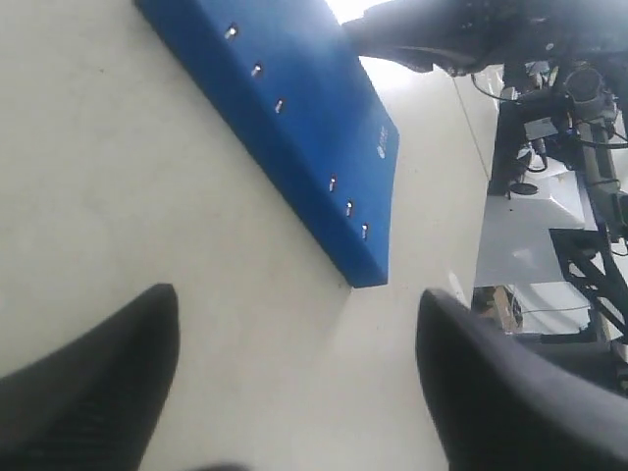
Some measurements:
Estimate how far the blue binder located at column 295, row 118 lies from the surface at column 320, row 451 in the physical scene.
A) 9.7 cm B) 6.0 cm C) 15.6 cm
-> C) 15.6 cm
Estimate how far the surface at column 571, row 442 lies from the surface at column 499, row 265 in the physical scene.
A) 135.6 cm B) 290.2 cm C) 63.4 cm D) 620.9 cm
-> A) 135.6 cm
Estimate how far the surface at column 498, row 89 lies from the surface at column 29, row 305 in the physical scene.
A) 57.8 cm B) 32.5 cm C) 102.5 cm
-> C) 102.5 cm
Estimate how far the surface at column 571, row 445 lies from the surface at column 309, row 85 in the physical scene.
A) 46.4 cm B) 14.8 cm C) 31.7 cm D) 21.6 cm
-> D) 21.6 cm
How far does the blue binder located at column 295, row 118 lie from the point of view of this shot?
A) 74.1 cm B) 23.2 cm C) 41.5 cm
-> B) 23.2 cm
